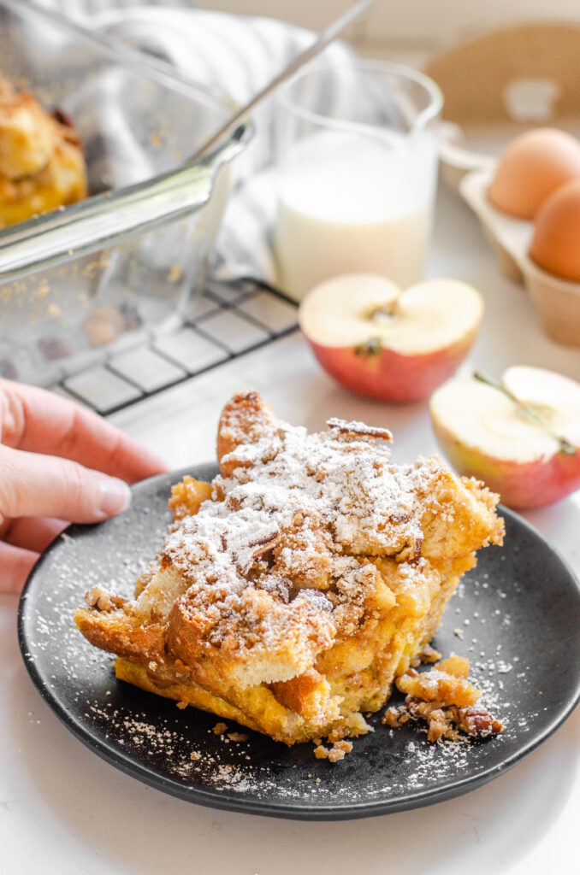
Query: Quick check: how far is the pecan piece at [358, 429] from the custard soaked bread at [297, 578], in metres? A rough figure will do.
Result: 0.06 metres
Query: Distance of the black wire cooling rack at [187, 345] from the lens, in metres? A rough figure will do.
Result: 0.65 metres
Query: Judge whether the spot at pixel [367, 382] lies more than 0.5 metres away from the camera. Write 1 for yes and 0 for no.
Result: 1
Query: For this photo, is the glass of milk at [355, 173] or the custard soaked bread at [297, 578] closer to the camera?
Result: the custard soaked bread
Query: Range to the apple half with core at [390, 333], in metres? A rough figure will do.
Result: 0.60 metres
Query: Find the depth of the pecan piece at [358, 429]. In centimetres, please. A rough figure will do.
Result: 48 centimetres
